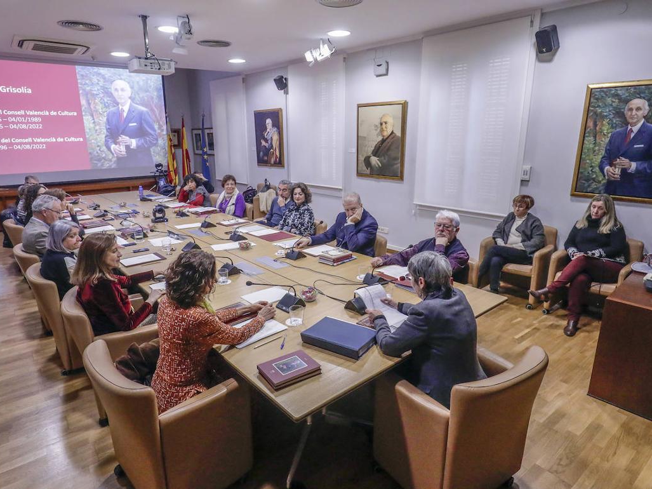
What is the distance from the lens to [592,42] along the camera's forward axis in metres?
3.72

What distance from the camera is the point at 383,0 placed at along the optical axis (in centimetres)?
365

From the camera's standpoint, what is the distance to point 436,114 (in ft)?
16.5

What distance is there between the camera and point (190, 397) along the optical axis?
1785 mm

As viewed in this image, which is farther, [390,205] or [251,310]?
[390,205]

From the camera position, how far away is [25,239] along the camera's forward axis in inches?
136

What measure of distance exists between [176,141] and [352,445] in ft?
31.3

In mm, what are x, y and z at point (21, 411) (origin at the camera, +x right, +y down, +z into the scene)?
(-1958, 1078, 2557)

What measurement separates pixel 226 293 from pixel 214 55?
16.5 ft

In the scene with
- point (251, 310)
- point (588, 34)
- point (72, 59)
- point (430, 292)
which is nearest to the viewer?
point (430, 292)

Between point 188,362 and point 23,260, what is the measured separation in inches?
91.8

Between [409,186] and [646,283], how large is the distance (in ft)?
10.6

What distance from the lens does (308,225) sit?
450cm

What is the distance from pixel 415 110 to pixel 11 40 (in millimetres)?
5399

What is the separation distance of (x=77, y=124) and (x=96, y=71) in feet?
3.64

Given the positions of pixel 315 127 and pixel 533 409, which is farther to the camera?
pixel 315 127

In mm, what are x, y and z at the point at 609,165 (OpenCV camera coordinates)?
(2701, -752, 3757)

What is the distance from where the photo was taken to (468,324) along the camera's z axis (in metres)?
1.74

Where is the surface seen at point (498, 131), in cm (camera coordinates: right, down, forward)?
(195, -129, 448)

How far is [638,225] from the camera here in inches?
146

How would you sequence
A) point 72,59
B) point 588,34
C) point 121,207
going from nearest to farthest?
point 588,34, point 121,207, point 72,59

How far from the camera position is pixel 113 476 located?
81.1 inches

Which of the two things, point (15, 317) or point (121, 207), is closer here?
point (15, 317)
